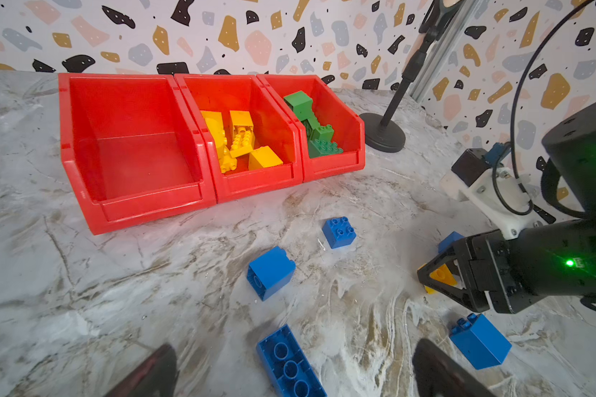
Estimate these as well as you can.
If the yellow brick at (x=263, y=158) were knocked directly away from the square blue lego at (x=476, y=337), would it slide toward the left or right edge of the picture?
left
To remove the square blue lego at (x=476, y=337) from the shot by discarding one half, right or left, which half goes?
right
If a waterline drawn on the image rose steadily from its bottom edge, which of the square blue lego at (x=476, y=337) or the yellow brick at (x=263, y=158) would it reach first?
the square blue lego
